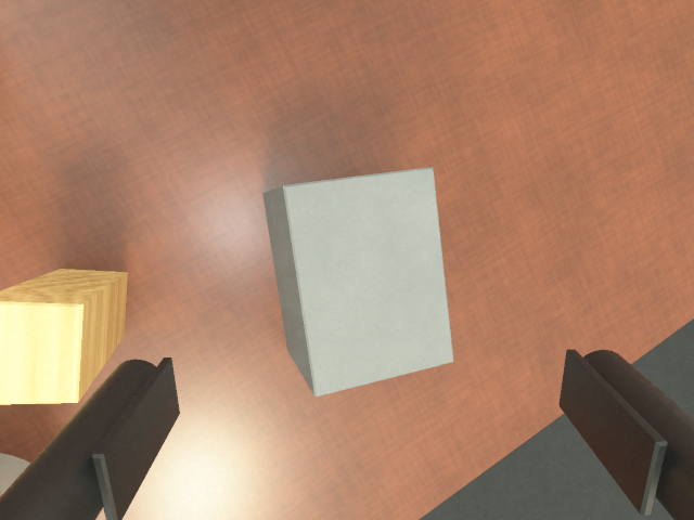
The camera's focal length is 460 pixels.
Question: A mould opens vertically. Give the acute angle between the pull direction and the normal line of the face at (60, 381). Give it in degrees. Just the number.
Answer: 0

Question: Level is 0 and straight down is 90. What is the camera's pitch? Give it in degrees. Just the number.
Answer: 72

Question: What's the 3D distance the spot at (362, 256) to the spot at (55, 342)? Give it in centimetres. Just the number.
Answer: 11.2

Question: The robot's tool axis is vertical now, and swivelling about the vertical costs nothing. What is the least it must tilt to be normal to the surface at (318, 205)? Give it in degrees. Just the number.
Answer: 0

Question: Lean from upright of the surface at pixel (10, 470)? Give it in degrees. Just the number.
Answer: 2

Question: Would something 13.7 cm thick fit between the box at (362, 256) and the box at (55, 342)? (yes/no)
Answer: no

